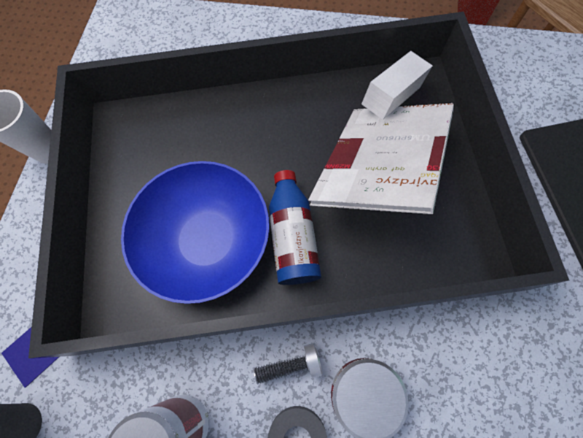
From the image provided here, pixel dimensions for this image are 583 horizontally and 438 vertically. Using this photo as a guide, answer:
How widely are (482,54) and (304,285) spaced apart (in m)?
0.484

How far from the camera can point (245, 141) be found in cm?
54.9

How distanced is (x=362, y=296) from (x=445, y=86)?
36.3 cm

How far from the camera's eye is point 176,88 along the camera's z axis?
1.893 ft

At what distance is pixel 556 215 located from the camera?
497mm

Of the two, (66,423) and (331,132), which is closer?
(66,423)

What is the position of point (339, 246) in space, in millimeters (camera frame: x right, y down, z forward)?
(67, 38, 490)

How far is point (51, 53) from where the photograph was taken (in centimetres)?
161.0

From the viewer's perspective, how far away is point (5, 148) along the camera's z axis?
1.454m

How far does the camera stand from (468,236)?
0.489 meters

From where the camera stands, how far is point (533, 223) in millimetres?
422

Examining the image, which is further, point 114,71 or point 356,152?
point 114,71

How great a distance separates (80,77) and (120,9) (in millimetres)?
214

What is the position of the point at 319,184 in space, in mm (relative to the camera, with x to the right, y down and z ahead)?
(35, -43, 446)

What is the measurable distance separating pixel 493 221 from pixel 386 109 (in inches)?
8.44

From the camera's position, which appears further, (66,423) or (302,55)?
(302,55)

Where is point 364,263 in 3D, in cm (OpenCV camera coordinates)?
(9.8, 6.1, 48.1)

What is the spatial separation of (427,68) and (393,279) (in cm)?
30.5

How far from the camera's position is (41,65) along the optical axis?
5.217ft

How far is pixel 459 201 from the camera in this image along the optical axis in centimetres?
50.6

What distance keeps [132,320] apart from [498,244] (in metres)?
0.499
